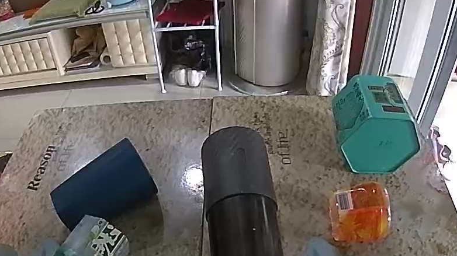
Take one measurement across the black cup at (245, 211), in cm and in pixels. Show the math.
Real size ≈ 7.3 cm
Endpoints: (204, 217), (277, 207)
Apparent size = √((277 − 204)² + (217 − 207)²) = 74 px
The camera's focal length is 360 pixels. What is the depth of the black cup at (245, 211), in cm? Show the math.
Distance from the camera = focal length × real size ÷ apparent size = 360 × 7.3 ÷ 74 = 35.5 cm
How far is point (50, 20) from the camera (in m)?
1.633
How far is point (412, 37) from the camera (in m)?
1.517
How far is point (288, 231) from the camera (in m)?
0.402
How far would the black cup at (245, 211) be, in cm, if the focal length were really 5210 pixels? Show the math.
Distance from the camera = focal length × real size ÷ apparent size = 5210 × 7.3 ÷ 74 = 514.0 cm
